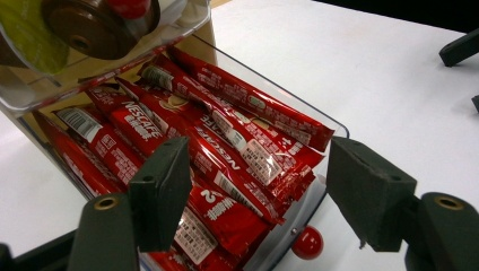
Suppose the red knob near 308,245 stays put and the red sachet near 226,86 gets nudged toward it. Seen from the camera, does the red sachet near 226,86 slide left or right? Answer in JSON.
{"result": "right"}

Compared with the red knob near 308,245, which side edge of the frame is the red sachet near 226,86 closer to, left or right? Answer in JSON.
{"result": "left"}

